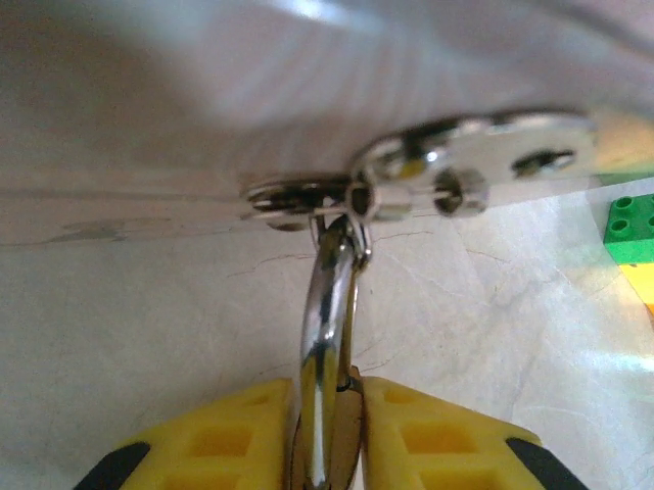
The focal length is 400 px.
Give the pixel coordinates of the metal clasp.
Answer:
[470, 143]

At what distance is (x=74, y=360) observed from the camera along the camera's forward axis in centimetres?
7.7

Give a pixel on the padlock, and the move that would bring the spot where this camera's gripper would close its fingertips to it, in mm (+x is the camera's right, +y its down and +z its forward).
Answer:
(325, 338), offset (0, -21, -32)

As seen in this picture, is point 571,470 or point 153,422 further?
point 571,470

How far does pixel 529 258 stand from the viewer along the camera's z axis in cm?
17.0

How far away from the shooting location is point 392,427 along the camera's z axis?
6.7 centimetres

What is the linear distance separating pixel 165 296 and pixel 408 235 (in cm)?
7.7

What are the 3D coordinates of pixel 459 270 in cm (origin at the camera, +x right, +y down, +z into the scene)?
(4.9, 0.8, 14.3)

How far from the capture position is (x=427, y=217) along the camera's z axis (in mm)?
137

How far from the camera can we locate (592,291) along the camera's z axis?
0.199 m

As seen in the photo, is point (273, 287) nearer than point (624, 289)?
Yes

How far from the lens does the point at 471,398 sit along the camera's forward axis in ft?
0.459

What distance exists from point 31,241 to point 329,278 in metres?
0.058

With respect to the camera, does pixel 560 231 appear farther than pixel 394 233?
Yes

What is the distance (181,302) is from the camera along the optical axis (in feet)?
0.292

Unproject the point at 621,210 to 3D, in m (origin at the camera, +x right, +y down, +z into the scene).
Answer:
(0.160, -0.019, 0.211)

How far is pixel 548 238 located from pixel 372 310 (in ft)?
0.358

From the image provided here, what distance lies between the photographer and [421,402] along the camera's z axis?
0.075 metres
